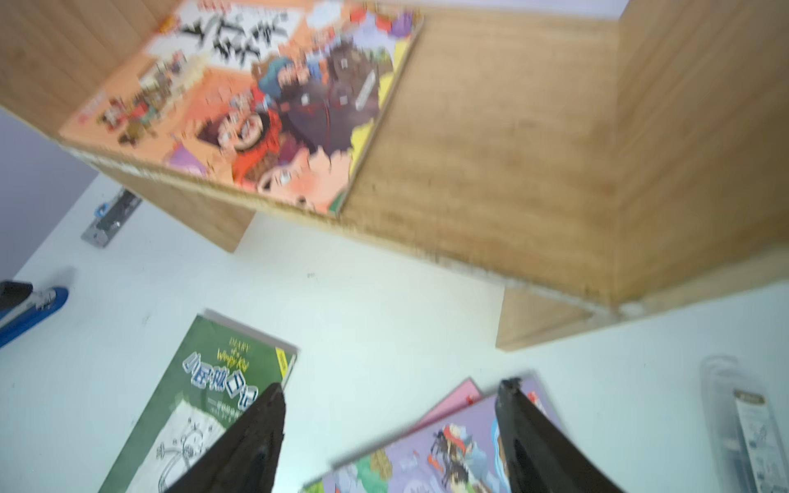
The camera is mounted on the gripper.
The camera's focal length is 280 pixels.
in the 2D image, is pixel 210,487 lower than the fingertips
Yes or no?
Yes.
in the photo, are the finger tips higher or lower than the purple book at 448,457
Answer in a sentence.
In the photo, the finger tips appear higher than the purple book at 448,457.
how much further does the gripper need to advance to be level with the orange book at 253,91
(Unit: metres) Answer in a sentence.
The approach-axis offset between the TCP and the orange book at 253,91 is 0.165 metres.
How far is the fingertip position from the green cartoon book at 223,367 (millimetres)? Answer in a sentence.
Right now, the green cartoon book at 223,367 is 319 millimetres from the gripper tips.
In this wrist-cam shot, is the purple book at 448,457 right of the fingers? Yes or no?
Yes
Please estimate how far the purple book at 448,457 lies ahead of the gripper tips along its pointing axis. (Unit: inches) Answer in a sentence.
Along where the gripper points, the separation between its tips and the purple book at 448,457 is 3.6 inches.
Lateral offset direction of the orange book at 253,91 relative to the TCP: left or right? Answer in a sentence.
Relative to the end effector, the orange book at 253,91 falls on the left.
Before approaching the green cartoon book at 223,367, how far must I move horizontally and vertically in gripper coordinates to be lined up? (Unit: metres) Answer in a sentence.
Aligning the claw with the green cartoon book at 223,367 in the gripper's frame takes 0.198 metres left and 0.185 metres down.
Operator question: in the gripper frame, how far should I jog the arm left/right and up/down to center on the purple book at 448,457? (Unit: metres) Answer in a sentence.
In the end effector's frame, pointing the fingers straight at the purple book at 448,457 calls for a shift of 0.059 metres right and 0.210 metres down.
